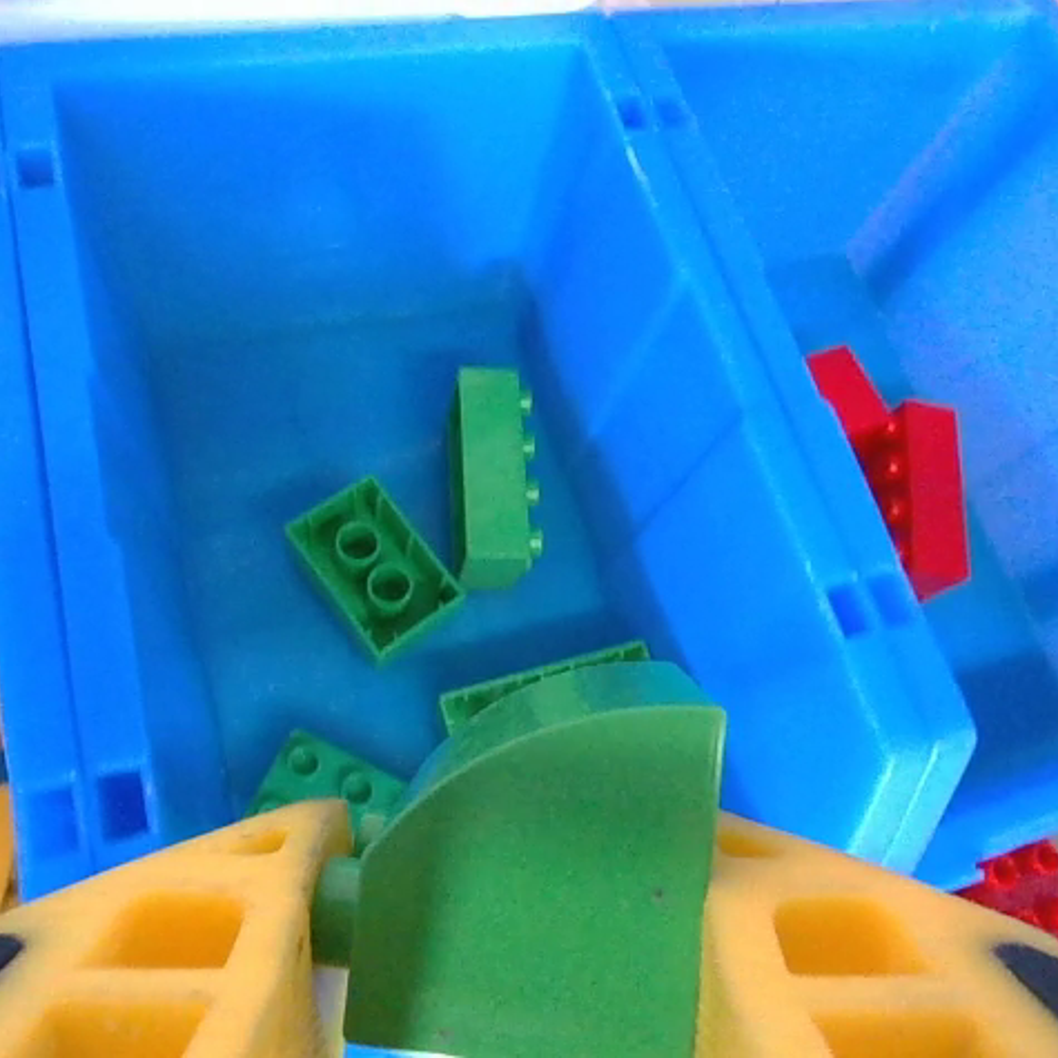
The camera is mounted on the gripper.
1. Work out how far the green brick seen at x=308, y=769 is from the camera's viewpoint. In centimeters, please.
It's 23.4cm away.
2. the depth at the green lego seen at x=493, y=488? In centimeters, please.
Estimated at 26.2cm.
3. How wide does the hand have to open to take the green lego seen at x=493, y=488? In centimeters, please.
2.3cm, roughly.
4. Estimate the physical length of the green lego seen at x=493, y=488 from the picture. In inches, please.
Approximately 2.7in.
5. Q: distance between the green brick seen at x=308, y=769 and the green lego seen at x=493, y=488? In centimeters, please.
Somewhere around 9.5cm.
